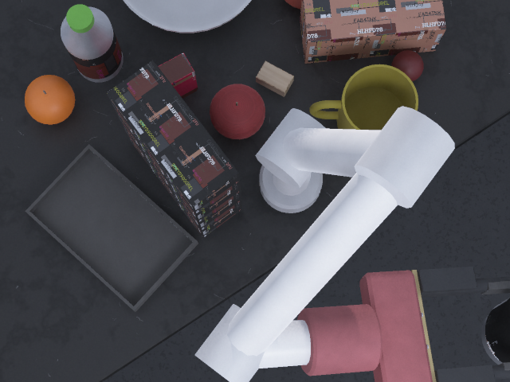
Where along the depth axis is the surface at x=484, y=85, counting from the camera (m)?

1.41

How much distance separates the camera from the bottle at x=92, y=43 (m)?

1.29

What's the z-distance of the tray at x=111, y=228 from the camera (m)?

1.37

